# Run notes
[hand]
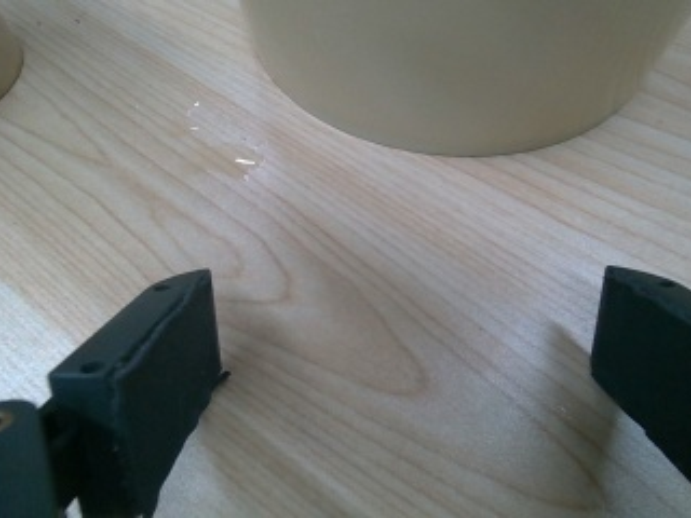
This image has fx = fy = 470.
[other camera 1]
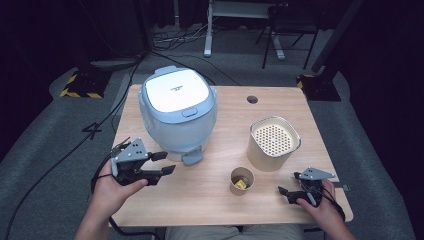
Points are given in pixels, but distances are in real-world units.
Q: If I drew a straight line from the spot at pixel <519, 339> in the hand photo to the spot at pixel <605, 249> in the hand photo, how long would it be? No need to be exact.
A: 3 centimeters
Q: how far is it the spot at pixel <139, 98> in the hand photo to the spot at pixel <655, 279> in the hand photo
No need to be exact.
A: 14 centimeters
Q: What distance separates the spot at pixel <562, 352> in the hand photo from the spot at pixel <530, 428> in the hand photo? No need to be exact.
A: 2 centimeters
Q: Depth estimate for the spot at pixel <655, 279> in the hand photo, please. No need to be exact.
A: 8 centimeters
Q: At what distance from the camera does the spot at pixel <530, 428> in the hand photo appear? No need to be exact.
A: 9 centimeters
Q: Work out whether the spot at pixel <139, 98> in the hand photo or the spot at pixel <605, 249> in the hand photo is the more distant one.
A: the spot at pixel <139, 98> in the hand photo
